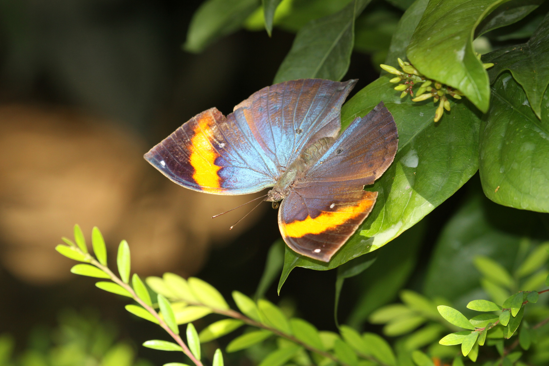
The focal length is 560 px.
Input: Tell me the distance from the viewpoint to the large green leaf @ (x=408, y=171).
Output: 18.2 centimetres.
